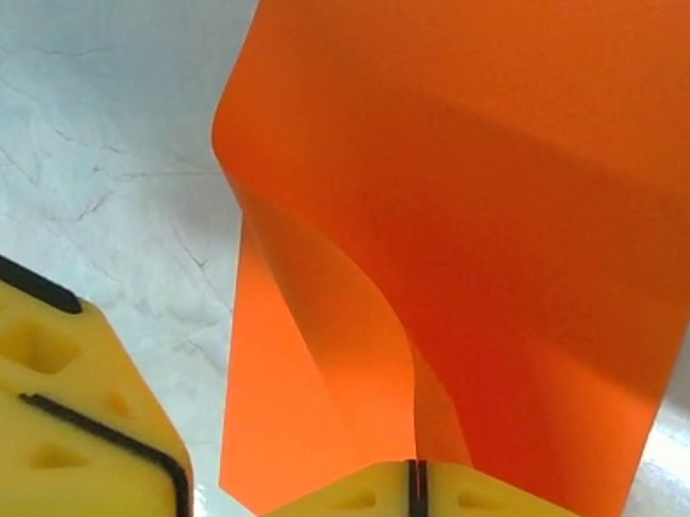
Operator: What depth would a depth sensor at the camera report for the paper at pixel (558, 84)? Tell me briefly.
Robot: Around 10.5 cm.
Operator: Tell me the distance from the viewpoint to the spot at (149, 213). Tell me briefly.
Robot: Close to 18.7 cm.
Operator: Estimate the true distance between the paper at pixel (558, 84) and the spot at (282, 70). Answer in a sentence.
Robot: It comes to 6.2 cm.
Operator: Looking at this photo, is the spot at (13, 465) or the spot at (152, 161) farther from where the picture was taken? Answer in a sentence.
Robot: The more distant is the spot at (152, 161).
